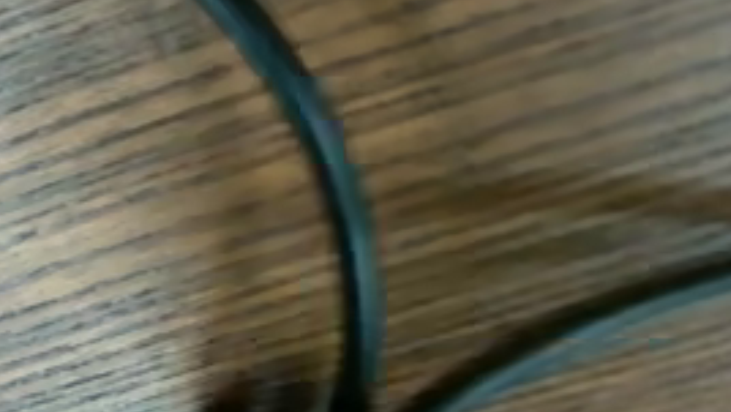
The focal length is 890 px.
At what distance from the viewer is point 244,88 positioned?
8.0 centimetres

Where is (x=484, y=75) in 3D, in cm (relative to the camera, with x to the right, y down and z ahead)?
(1.1, -1.2, 8.1)

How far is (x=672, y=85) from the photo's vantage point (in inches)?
3.24

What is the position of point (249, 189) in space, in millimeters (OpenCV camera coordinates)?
(-11, -2, 85)

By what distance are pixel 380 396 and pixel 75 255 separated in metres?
0.036

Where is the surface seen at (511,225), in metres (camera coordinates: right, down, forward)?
(0.014, 0.002, 0.088)

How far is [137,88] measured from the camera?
0.259 ft

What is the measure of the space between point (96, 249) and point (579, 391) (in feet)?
0.174

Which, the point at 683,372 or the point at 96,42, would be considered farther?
the point at 683,372

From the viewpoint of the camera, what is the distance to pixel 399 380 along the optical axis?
0.097 metres

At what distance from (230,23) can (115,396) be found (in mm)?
44

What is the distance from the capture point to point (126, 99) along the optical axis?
0.079 metres

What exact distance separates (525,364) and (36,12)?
0.060 m

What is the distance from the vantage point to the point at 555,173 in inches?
3.38

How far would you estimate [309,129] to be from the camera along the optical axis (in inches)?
3.17

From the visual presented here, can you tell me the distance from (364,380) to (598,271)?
0.026 metres

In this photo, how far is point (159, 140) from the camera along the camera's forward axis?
82mm

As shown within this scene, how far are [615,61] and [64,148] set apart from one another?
51 mm

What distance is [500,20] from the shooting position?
0.078 m
